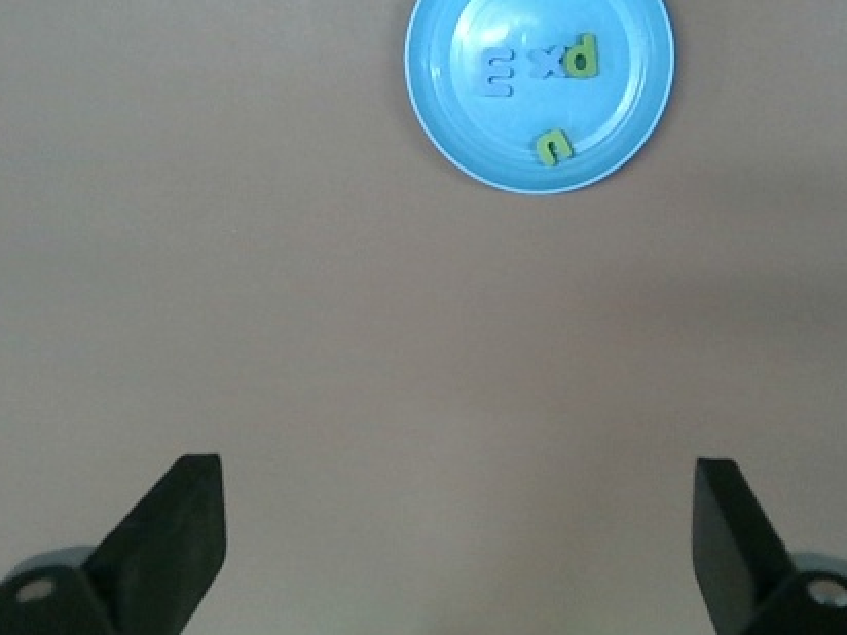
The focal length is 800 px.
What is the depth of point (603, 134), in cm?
61.1
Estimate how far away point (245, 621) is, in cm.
71.3
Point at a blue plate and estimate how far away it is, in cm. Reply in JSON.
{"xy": [539, 48], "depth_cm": 60.5}
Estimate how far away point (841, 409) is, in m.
0.647
